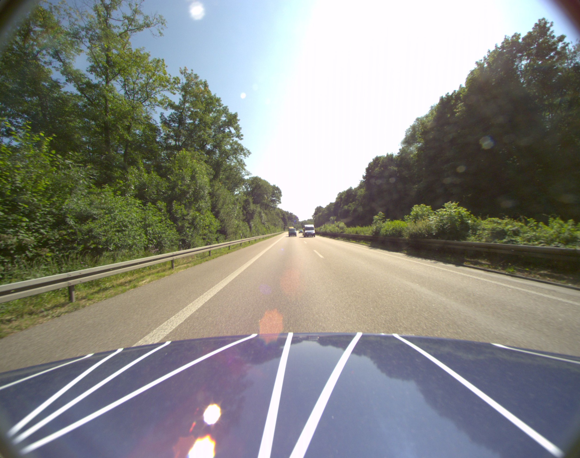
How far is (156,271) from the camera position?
9400 mm

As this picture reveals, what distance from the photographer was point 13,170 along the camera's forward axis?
23.2 ft

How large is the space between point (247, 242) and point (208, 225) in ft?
29.4

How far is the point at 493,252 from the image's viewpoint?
22.5ft

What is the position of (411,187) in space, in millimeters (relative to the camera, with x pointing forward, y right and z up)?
(46235, 27221, 9868)

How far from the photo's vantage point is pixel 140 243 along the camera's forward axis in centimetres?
977

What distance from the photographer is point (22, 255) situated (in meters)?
5.80

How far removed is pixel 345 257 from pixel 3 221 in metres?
12.5

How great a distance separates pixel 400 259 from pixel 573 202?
65.4 feet

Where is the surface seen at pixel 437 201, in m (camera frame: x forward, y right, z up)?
(34.31, 24.68, 5.00)

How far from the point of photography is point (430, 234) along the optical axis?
32.8 feet

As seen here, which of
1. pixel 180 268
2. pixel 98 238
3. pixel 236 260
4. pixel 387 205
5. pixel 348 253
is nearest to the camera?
pixel 98 238

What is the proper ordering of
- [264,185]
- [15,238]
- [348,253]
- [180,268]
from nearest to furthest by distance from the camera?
[15,238] < [180,268] < [348,253] < [264,185]

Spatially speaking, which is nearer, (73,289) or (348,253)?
(73,289)

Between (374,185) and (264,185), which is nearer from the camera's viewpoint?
(374,185)

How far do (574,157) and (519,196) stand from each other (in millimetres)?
5630

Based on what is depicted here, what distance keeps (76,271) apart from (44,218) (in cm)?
269

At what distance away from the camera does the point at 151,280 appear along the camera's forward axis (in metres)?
7.29

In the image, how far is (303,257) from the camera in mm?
11669

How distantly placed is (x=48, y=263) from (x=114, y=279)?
8.60 feet

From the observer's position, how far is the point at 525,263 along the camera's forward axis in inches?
243

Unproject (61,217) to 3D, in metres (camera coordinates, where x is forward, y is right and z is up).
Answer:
(7.07, -7.98, 0.47)
